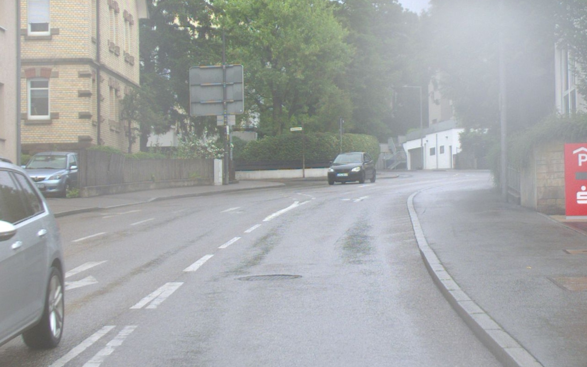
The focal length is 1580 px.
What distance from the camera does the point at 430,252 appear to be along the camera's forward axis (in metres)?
22.2

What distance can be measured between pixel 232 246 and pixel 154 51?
55170 mm

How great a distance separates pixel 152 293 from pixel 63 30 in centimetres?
4143

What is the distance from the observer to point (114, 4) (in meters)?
58.6

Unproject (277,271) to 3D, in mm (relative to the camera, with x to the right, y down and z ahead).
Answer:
(-194, 1062, 19200)

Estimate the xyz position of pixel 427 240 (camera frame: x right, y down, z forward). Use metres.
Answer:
(2.08, 0.89, 24.59)

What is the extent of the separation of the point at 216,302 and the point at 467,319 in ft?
9.96

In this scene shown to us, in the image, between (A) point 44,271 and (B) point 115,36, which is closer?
(A) point 44,271

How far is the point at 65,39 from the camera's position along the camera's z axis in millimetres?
56848

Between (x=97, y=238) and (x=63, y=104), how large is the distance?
29790 mm

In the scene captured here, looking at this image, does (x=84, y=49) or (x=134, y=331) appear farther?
(x=84, y=49)

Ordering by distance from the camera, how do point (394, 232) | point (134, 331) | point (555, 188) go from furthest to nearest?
point (555, 188)
point (394, 232)
point (134, 331)

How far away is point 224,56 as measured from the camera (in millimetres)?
72428

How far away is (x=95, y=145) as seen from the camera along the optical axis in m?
56.7

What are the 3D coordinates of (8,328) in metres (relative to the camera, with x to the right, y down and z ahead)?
(-1.84, 0.93, 10.27)

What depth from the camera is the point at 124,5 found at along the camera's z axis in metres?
60.4

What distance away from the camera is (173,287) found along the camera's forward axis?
17.4 metres

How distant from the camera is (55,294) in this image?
38.3 feet

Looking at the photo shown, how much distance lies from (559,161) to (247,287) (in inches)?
618

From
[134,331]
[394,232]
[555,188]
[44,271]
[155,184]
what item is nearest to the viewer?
[44,271]

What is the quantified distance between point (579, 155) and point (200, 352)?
59.1 feet

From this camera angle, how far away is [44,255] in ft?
36.8

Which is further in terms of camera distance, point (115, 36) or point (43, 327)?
point (115, 36)
